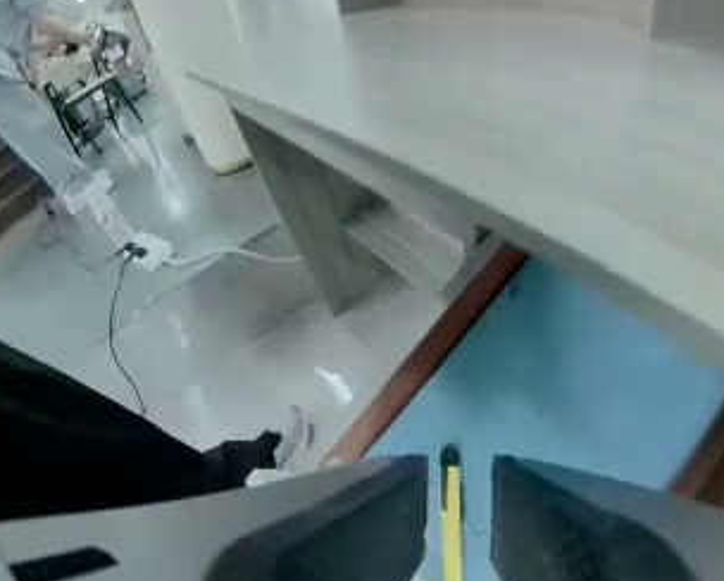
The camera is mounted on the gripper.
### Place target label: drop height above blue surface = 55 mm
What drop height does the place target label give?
The label gives a drop height of 55 mm.

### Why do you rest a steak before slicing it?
Resting lets the juices settle so less runs out when you cut it.

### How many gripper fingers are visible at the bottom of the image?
Two gripper fingers are visible.

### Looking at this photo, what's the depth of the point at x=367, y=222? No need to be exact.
around 884 mm

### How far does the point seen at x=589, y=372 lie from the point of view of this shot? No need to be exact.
around 177 mm

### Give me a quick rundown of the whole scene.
It's a tilted wrist-camera view of an indoor room with a shiny pale floor and a light grey tabletop across the upper right. The gripper is at the bottom over a light blue surface with a reddish-brown edge. Cables and other equipment are visible on the left.

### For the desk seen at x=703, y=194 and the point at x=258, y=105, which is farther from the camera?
the point at x=258, y=105

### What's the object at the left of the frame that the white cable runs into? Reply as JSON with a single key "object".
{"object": "white power strip"}

